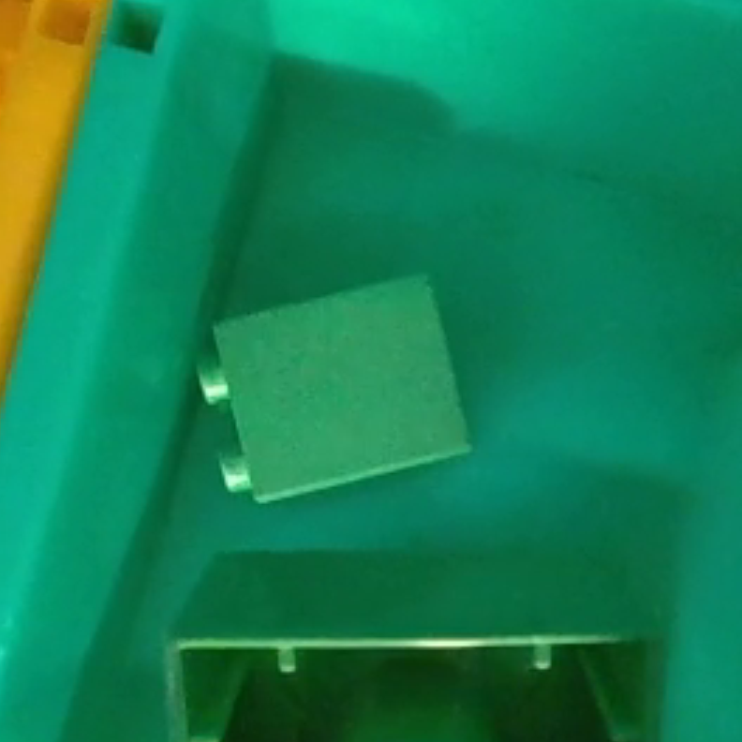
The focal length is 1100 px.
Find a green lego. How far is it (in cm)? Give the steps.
Position in the image: (338, 394)
Opposite edges: (235, 414), (448, 362)
Span in pixels = √((448 − 235)² + (414 − 362)²) = 219 px
Actual span ≈ 3.7 cm
Distance = focal length × actual span ÷ span in pixels = 1100 × 3.7 ÷ 219 = 18.6 cm
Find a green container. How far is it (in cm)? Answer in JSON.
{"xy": [681, 170], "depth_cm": 19.6}
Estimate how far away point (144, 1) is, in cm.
14.4
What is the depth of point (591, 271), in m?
0.22
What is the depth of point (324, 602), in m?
0.08
